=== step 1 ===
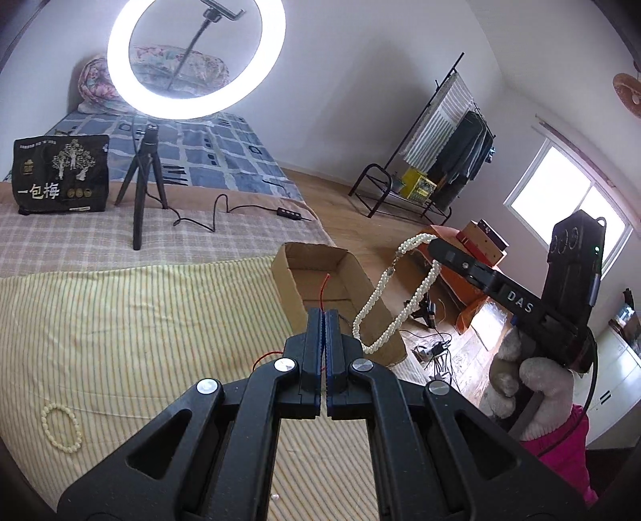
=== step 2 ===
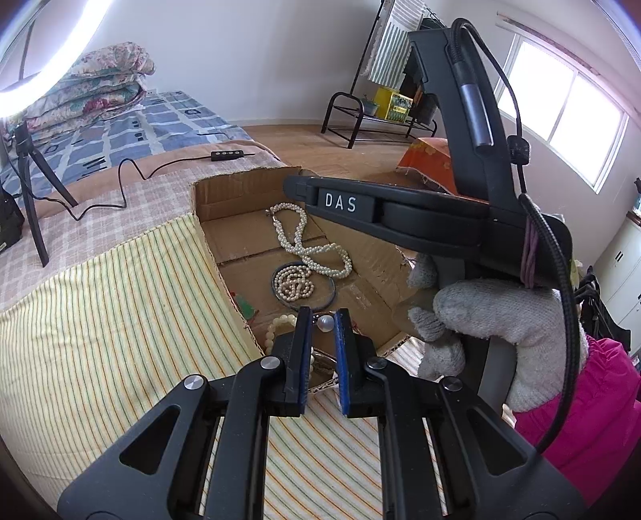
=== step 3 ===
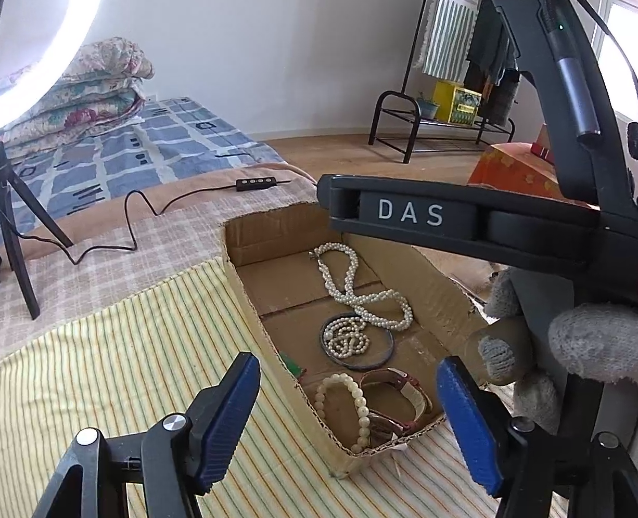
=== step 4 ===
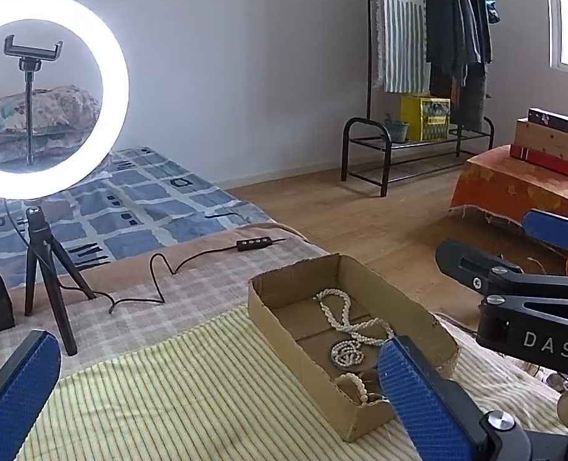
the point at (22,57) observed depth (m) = 0.3
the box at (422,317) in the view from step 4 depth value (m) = 0.5
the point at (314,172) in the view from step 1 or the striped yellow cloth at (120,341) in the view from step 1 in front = striped yellow cloth at (120,341) in the view from step 1
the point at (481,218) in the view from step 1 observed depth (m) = 2.7
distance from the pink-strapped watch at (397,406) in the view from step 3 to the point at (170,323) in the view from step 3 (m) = 0.2
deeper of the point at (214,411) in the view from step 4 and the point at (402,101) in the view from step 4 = point at (402,101) in the view from step 4
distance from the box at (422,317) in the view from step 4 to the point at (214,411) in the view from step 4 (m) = 0.3
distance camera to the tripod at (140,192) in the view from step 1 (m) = 0.3
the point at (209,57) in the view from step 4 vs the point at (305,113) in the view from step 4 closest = point at (209,57) in the view from step 4
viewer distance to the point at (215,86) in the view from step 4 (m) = 1.8
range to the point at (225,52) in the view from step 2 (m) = 1.1
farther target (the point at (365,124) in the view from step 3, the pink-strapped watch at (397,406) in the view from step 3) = point at (365,124) in the view from step 3
